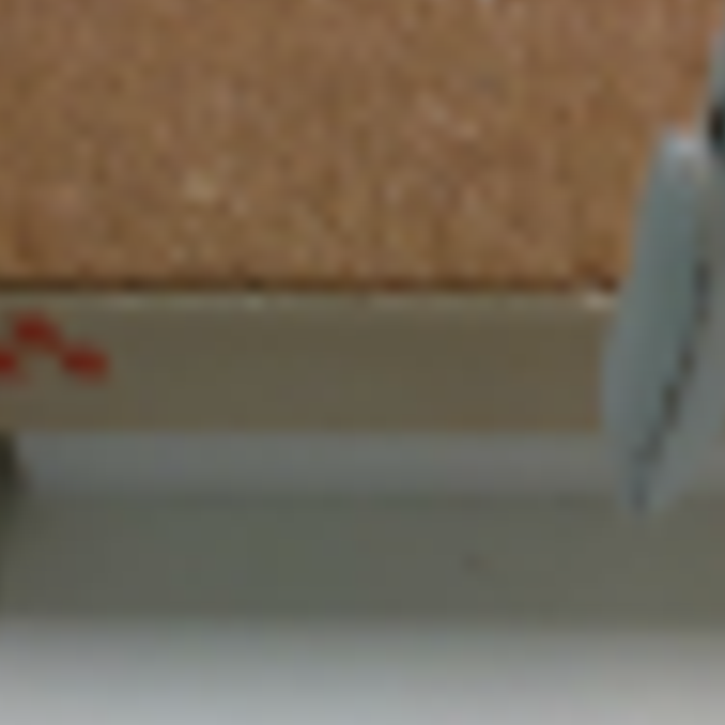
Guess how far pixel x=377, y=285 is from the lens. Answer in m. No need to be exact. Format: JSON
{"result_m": 0.29}
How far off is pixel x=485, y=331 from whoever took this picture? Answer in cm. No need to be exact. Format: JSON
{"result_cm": 29}
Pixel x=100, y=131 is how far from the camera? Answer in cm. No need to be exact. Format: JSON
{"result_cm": 31}
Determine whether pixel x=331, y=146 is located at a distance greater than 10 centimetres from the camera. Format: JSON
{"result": true}
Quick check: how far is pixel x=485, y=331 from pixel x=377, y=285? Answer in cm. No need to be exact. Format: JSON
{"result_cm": 2}
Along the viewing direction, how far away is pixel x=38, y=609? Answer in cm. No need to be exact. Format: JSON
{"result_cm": 36}
